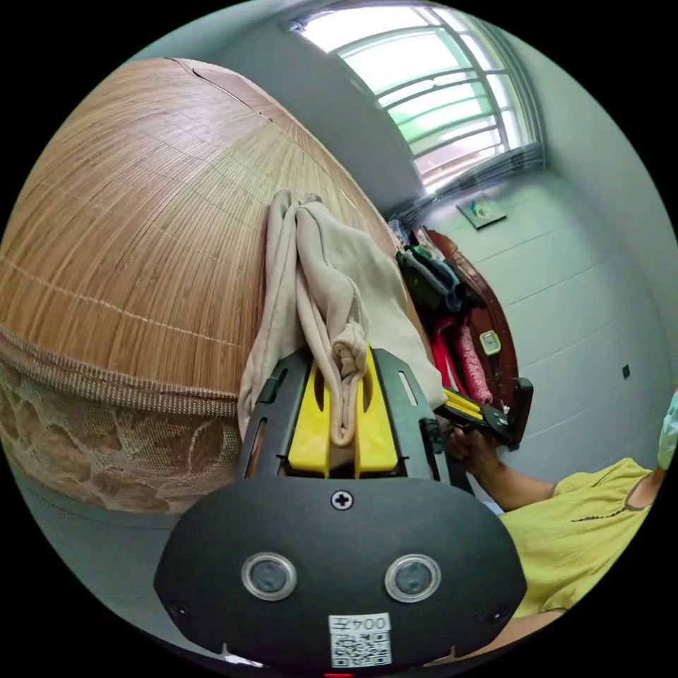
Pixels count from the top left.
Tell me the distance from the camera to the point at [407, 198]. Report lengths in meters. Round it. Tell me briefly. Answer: Looks like 2.3 meters.
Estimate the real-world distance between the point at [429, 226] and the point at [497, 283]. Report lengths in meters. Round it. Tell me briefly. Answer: Roughly 1.3 meters.
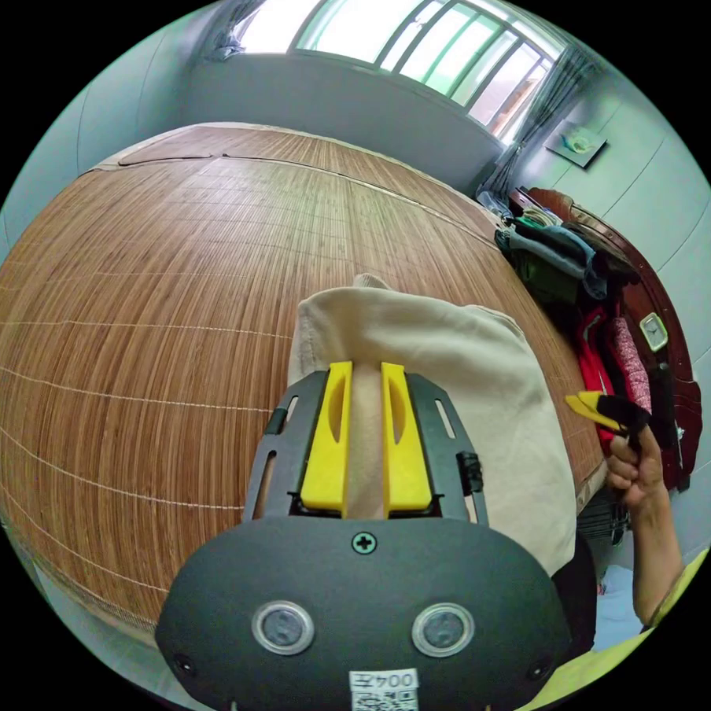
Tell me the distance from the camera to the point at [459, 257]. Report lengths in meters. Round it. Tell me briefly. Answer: Looks like 0.5 meters.
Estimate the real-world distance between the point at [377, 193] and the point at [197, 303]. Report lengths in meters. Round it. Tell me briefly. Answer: Roughly 0.6 meters.
